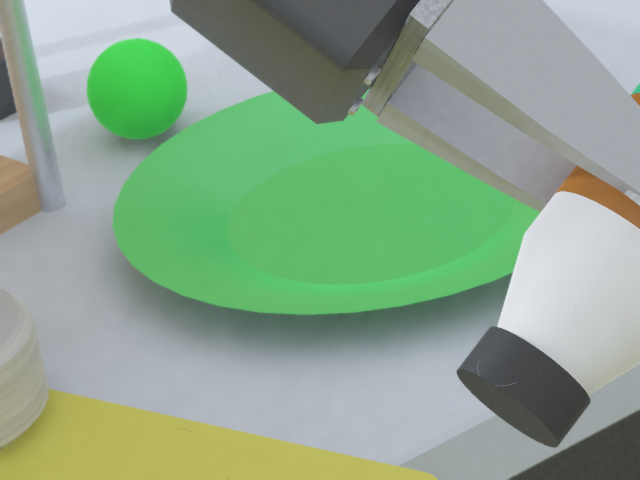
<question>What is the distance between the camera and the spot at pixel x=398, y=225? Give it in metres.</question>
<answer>1.012 meters.</answer>
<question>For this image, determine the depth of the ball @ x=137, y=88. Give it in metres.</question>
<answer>1.087 meters.</answer>
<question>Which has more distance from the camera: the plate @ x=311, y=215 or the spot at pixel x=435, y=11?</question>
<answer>The plate @ x=311, y=215.</answer>
